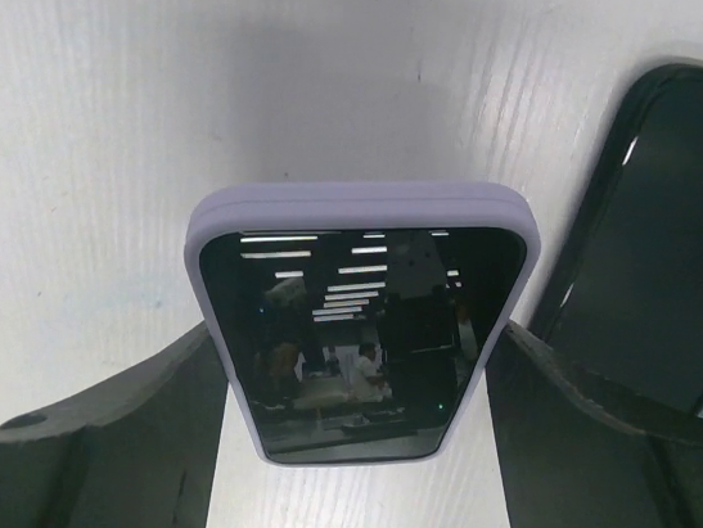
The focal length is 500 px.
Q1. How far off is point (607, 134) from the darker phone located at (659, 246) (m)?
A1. About 0.043 m apart.

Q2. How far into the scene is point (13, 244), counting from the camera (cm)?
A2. Around 18.0 cm.

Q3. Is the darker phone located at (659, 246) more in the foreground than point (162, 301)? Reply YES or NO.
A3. YES

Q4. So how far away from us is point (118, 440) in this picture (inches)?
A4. About 3.0 in from the camera.

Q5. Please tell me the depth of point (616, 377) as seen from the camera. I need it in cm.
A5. I'd estimate 19.2 cm.

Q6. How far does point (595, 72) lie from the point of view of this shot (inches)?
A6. It's roughly 5.8 in from the lens.

